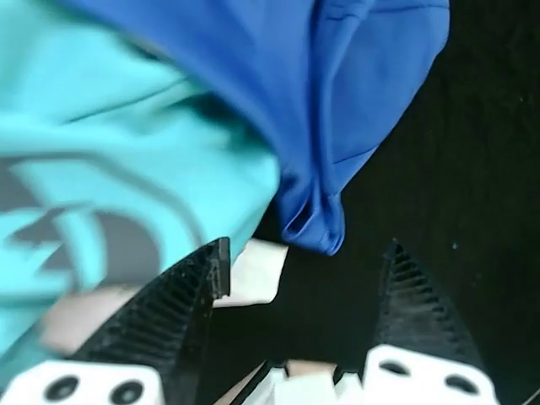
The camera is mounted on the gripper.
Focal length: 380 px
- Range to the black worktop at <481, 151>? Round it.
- 26 cm
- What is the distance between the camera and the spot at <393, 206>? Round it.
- 26 cm
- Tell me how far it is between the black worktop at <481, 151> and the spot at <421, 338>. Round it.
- 22 cm
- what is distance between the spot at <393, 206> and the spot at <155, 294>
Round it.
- 20 cm
